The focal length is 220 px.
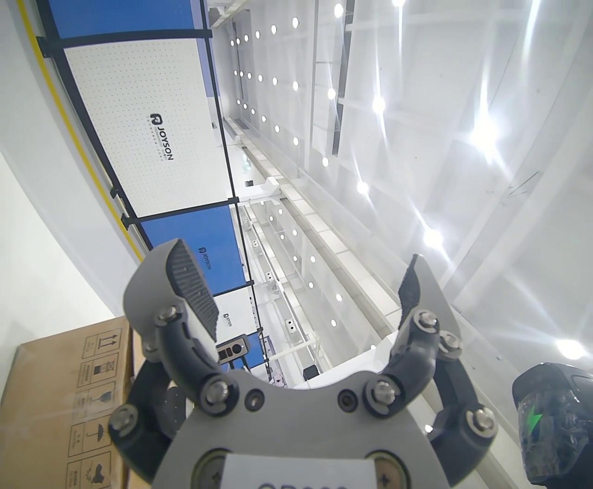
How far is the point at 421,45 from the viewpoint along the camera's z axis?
16.279ft

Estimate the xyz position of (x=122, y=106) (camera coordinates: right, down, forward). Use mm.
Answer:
(-1447, -1106, 1674)

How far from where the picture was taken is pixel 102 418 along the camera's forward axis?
8.83 inches

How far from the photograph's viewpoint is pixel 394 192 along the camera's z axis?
7.073 m

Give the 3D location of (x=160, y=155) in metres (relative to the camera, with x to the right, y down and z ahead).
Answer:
(-1.311, -0.820, 1.986)

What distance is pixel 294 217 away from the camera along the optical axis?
34.271ft

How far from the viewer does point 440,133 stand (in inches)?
209.45

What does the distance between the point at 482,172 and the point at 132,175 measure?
642.2 centimetres

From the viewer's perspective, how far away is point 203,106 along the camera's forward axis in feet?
6.255

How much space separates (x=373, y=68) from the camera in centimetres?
628.7

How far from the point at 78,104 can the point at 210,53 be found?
1.094 metres

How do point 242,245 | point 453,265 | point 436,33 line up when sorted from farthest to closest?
point 453,265, point 436,33, point 242,245

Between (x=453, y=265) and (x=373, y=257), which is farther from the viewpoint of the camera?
(x=373, y=257)

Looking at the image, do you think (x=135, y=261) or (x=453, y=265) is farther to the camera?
(x=453, y=265)

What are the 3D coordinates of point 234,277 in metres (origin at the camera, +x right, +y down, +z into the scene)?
(-0.971, 0.469, 3.170)

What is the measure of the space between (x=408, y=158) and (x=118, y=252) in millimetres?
6900

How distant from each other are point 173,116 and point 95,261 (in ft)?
4.375

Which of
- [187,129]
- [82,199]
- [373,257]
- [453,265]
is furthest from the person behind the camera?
[373,257]

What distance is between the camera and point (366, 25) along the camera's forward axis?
5.947m

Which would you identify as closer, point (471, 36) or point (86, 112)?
point (86, 112)

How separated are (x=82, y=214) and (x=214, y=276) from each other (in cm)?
168.3

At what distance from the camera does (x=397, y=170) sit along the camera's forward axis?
673.0 centimetres

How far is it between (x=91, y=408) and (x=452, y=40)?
7.145m
